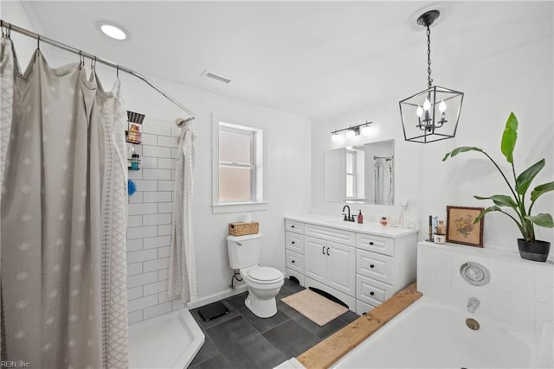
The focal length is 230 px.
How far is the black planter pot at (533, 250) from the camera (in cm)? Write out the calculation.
Edge pixels: (517, 246), (550, 249)
True span ≈ 23.4 cm
Span in pixels = √((550 - 517)² + (249 - 246)²) = 33 px
Distance = focal length · true span / span in pixels = 230 · 23.4 / 33 = 163.1 cm
